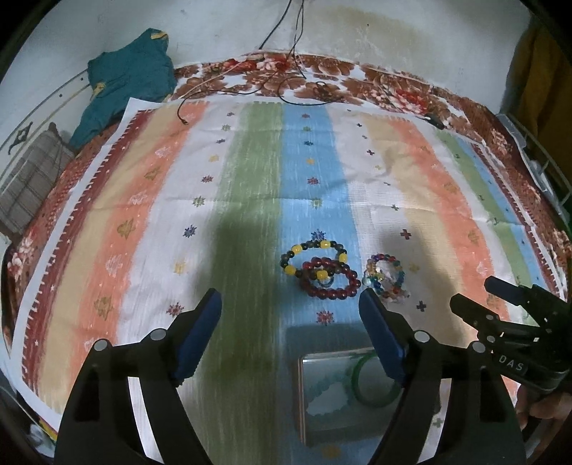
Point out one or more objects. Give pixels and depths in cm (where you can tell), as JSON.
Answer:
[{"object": "green glass bangle", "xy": [372, 397]}, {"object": "shallow grey metal tin", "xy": [333, 411], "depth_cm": 18.3}]

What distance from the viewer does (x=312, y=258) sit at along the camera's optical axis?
293 millimetres

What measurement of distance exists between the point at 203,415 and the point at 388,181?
469 mm

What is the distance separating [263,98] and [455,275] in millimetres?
648

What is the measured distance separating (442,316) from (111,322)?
46.7cm

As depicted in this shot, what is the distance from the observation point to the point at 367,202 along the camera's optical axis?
0.352 metres

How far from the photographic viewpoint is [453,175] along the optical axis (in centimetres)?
43.9

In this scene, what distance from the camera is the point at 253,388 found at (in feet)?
0.636

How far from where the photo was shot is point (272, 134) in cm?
44.7

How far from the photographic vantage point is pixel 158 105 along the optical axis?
1.723 ft

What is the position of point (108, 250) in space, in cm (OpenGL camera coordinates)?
(-29.8, -2.3, -27.0)

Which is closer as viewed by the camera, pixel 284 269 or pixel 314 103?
pixel 284 269

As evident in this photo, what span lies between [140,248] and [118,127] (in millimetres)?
517

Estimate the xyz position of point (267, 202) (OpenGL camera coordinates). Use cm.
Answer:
(-3.4, 5.2, -34.0)

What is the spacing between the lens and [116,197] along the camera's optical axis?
0.330 m

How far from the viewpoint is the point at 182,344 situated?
2.75 inches

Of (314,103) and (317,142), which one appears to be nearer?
(317,142)

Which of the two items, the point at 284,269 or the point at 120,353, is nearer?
the point at 120,353
